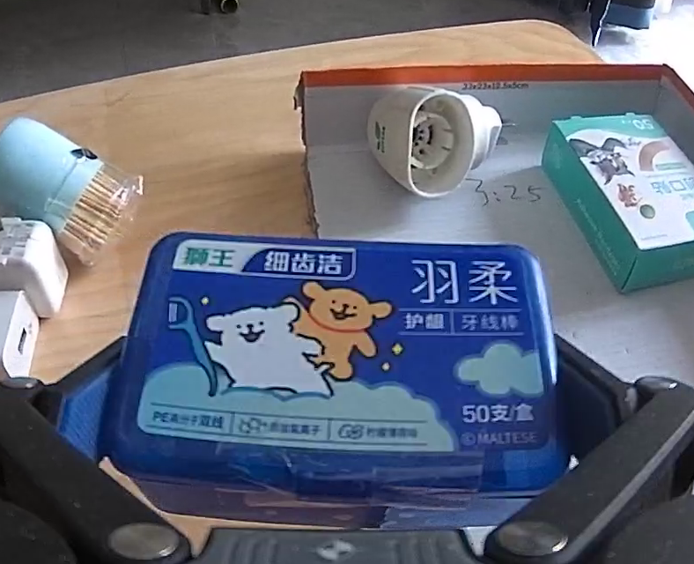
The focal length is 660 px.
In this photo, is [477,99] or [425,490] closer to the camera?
[425,490]

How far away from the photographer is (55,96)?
0.403 meters

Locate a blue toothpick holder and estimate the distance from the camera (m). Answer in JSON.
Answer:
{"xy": [62, 176], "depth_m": 0.268}

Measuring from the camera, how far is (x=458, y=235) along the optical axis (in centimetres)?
31.9

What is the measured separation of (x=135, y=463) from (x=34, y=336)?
19.0cm

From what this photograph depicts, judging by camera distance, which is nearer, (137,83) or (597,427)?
(597,427)

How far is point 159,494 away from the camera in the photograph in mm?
119

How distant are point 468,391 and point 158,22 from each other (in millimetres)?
1320

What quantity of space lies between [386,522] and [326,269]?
5.3 centimetres

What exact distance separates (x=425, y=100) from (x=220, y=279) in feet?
0.629

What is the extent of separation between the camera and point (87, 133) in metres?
0.375

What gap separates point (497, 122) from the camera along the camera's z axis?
1.090ft

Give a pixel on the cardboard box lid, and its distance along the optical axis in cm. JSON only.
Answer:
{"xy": [520, 220], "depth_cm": 32.7}

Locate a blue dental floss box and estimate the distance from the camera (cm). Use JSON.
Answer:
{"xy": [343, 344], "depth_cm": 12.5}

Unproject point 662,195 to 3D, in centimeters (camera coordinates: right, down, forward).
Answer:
(15.5, -3.9, 29.5)

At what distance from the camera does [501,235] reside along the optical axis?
0.319 meters

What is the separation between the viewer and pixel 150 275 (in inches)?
5.24

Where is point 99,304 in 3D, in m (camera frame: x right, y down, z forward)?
(-0.114, 0.012, 0.290)

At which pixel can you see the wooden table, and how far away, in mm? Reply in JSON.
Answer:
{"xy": [185, 115], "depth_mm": 388}

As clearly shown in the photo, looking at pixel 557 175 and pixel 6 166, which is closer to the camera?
pixel 6 166

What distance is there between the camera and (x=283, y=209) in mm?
334
